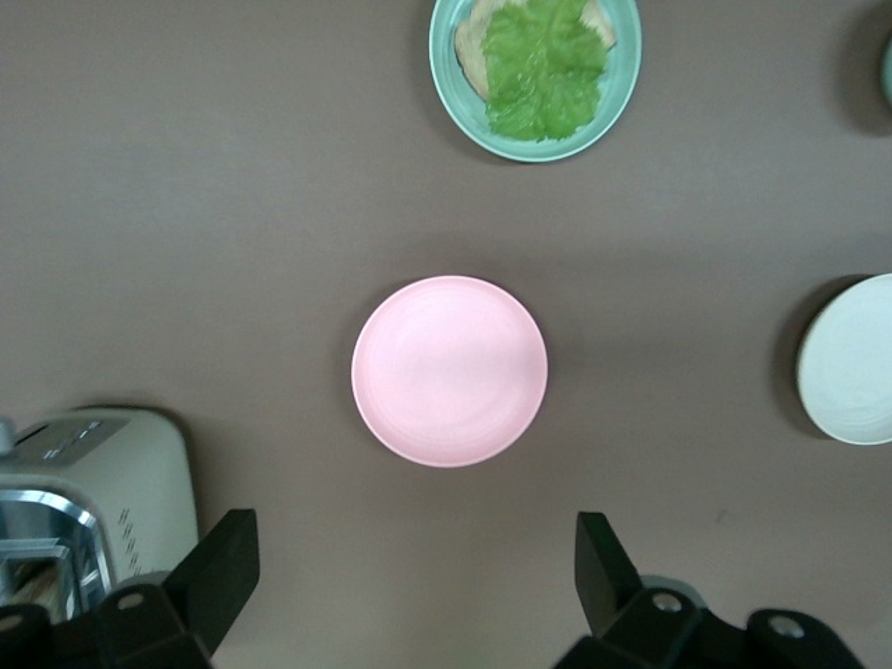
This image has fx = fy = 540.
the pink plate at [450, 361] span across (centimetres) = 20
sensor-to-blue plate at [463, 103] distance (centimetres) = 51
